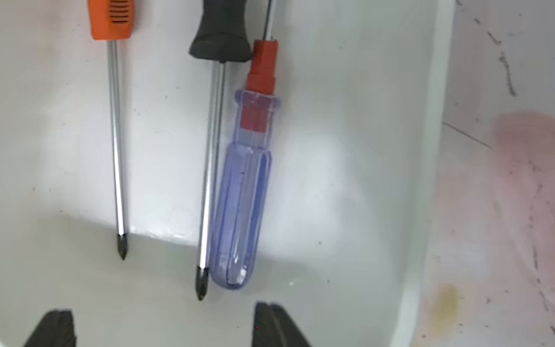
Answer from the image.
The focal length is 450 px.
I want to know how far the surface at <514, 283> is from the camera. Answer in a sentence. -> It's about 247 millimeters away.
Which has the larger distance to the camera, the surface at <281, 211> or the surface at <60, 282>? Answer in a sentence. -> The more distant is the surface at <281, 211>.
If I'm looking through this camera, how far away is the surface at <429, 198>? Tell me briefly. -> Looks like 165 millimeters.
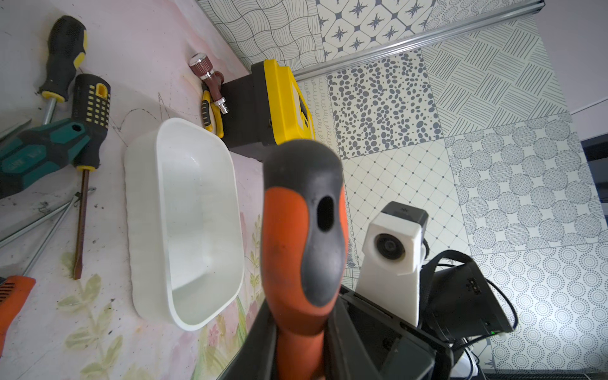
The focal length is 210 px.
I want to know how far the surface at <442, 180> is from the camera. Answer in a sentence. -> It's about 689 millimeters away.
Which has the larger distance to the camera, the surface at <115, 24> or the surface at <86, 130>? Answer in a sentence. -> The more distant is the surface at <115, 24>.
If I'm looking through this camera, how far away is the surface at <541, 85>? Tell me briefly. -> Looks like 649 millimeters.
